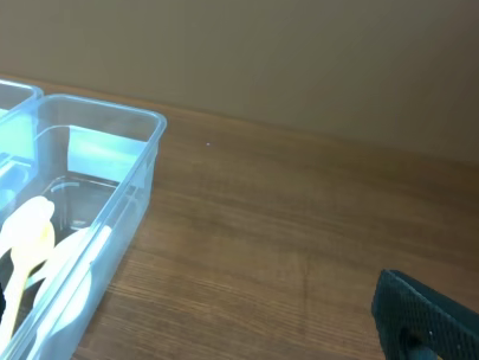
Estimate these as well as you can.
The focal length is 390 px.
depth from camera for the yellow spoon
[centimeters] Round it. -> 32 cm
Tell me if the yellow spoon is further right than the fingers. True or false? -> False
